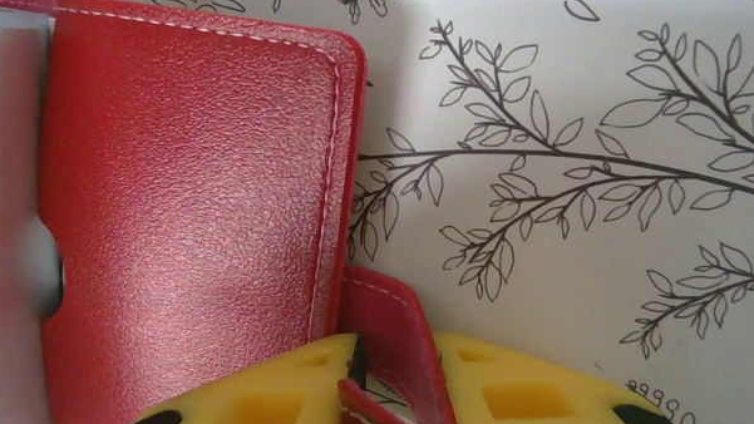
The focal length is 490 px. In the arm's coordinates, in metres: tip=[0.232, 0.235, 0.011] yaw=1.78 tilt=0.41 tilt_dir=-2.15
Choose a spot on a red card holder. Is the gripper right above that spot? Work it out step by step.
Red card holder: at (201, 132)
Going straight down, the gripper lands at: (393, 353)
Offset right in the picture ≈ -0.031 m
Offset up in the picture ≈ 0.043 m
Picture right, in the arm's axes = (cos(yaw), sin(yaw)) = (cos(1.78), sin(1.78)) = (-0.208, 0.978)
Picture up, in the arm's axes = (-sin(yaw), cos(yaw)) = (-0.978, -0.208)
Move = offset right × picture right + offset up × picture up = -0.031 × (-0.208, 0.978) + 0.043 × (-0.978, -0.208) = (-0.036, -0.039) m
New position = tip + move = (0.232, 0.235) + (-0.036, -0.039) = (0.196, 0.196) m
Length of the move = √((-0.036)² + (-0.039)²) = 0.053 m
Lined up (within 0.02 m)? 0.053 ≥ 0.02, so no
